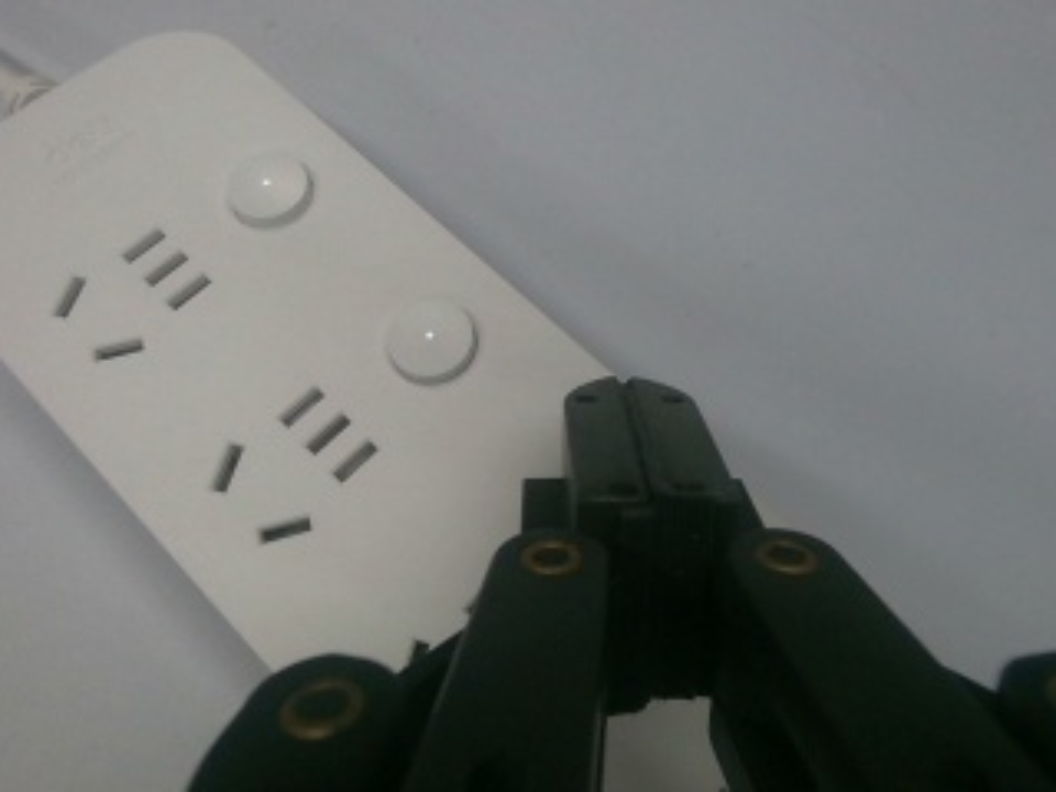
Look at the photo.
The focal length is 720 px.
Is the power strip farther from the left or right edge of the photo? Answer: right
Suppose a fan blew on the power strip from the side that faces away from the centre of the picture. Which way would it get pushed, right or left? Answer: right
